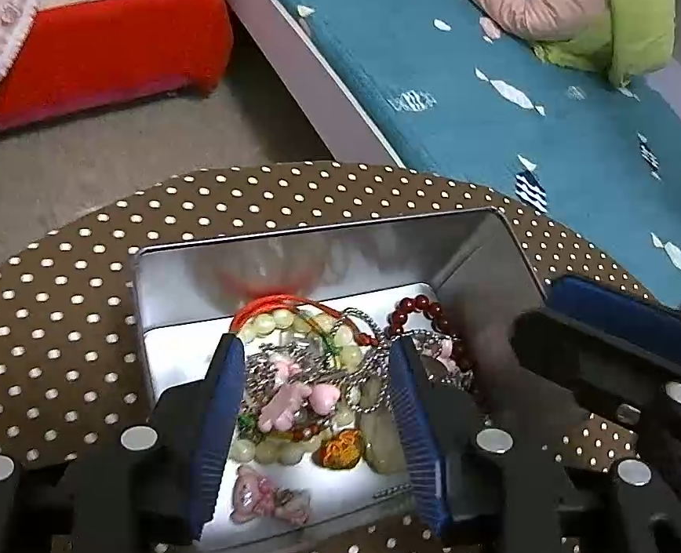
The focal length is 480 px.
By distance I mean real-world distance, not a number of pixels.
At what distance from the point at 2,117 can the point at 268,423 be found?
3.545 feet

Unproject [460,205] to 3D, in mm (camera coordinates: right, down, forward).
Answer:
(72, -41, 281)

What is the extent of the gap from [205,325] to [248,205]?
6.9cm

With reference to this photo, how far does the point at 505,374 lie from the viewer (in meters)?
0.199

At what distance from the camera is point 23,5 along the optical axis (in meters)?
0.692

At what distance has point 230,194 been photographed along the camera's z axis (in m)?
0.234

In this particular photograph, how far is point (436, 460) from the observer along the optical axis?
80mm

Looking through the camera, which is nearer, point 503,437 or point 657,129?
point 503,437

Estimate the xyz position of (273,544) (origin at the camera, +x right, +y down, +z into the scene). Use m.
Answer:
(-0.024, 0.104, 0.164)

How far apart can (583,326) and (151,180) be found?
1.080m

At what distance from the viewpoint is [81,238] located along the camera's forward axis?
198 mm

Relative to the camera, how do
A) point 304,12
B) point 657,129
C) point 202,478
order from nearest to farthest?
1. point 202,478
2. point 304,12
3. point 657,129

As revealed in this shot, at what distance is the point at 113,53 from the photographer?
2.978ft

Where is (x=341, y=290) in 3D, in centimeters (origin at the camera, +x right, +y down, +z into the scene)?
(0.1, 0.6, 21.5)

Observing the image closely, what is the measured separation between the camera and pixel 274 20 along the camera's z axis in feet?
2.921

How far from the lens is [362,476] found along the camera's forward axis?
18.6 centimetres

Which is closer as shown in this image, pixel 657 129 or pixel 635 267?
pixel 635 267

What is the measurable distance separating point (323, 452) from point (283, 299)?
65mm

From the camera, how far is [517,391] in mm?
193

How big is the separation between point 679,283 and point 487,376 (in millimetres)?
858

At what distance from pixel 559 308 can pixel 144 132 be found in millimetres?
1161

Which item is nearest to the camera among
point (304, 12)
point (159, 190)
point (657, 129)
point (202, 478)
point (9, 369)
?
point (202, 478)

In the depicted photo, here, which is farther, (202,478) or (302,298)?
(302,298)
